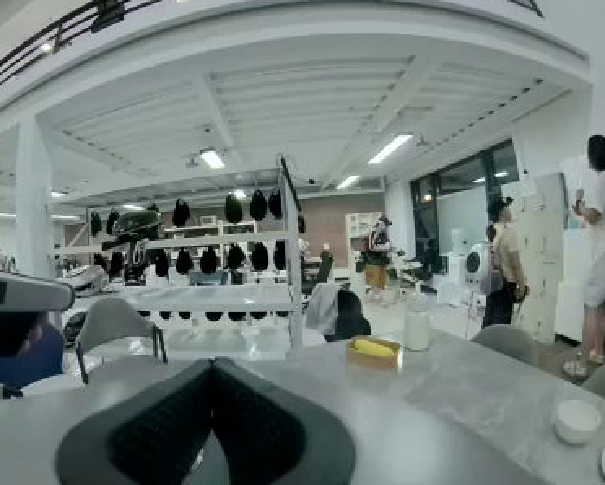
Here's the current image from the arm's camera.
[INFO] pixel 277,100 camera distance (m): 2.5
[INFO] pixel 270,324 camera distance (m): 2.1
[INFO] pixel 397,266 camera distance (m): 5.2
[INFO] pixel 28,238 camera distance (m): 1.0
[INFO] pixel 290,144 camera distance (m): 3.8
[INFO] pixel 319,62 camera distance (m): 2.0
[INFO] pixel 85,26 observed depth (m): 1.2
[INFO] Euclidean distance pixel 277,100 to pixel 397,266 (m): 4.0
